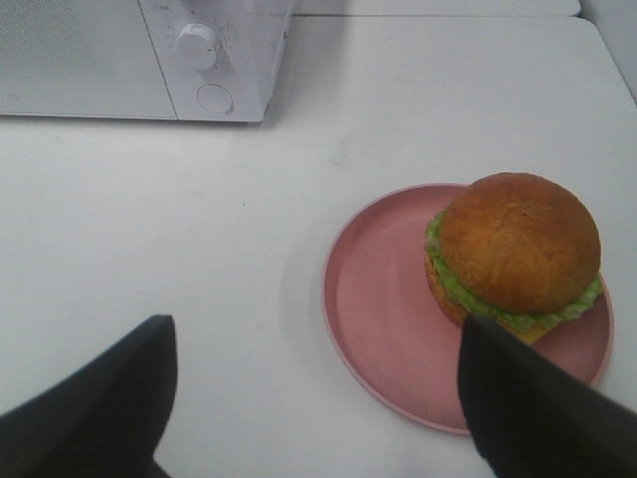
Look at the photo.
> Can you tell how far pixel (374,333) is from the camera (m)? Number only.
0.376
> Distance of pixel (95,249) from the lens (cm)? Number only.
44.7
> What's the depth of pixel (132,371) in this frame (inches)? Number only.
3.6
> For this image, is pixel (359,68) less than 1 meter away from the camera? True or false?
true
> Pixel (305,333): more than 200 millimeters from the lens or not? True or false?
true
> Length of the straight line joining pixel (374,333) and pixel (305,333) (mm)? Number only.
54
